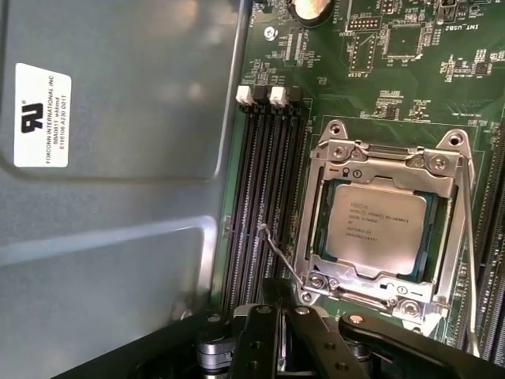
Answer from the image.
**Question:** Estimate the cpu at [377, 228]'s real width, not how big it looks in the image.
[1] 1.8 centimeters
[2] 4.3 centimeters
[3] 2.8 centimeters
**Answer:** 2

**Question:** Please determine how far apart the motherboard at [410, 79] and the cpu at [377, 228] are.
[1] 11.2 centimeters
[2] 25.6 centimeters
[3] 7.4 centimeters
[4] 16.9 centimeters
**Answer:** 3

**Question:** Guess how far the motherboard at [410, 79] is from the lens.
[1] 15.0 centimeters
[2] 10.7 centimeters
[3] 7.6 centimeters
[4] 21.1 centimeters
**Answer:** 1

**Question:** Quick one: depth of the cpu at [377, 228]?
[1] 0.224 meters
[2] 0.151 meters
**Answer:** 2

